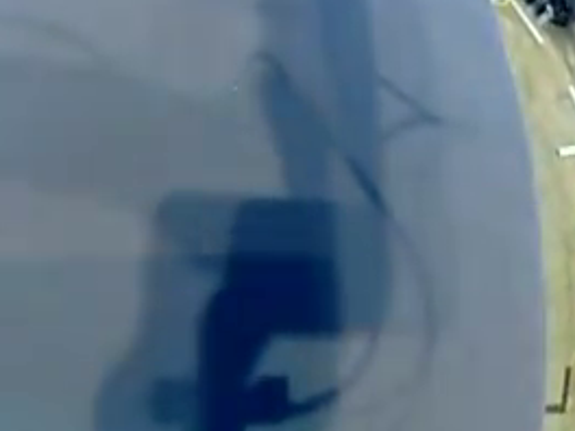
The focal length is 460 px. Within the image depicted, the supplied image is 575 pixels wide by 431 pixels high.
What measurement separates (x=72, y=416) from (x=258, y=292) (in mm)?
171

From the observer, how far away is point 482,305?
366 millimetres

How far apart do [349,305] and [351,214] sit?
0.236 ft

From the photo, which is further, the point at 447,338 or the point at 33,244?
the point at 447,338

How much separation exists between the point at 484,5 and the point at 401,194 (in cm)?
27.5

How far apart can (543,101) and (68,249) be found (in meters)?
1.61

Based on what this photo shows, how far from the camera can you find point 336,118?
1.259 ft

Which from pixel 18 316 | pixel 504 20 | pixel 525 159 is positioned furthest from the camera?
pixel 504 20

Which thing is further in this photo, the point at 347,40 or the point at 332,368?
the point at 347,40

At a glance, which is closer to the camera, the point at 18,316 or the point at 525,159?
the point at 18,316

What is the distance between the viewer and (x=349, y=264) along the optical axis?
0.35m

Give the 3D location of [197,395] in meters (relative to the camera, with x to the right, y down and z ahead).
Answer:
(-0.065, 0.130, 0.312)

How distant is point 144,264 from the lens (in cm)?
33.0

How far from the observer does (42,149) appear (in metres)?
0.34

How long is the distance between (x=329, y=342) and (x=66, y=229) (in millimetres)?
221

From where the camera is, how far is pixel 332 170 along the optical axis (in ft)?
1.22

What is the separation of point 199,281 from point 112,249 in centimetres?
7.1

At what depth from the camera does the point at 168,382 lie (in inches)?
12.26

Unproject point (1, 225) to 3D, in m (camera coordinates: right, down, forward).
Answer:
(-0.227, -0.001, 0.319)

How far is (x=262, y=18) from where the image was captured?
15.72 inches

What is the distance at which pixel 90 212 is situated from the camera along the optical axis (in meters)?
0.33

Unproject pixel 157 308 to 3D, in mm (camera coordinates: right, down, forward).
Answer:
(-95, 67, 323)

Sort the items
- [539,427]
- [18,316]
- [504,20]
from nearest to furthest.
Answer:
[18,316] → [539,427] → [504,20]
